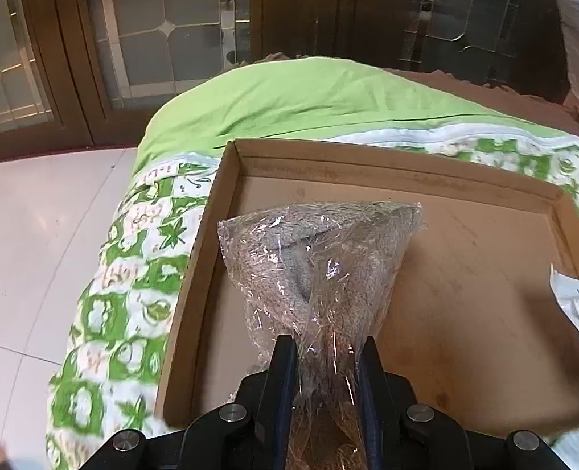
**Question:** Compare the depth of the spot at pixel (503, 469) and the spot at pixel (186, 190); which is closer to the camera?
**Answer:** The spot at pixel (503, 469)

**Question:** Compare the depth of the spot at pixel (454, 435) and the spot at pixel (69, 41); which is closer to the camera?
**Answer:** The spot at pixel (454, 435)

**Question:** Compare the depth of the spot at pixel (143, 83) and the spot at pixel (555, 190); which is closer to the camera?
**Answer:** The spot at pixel (555, 190)

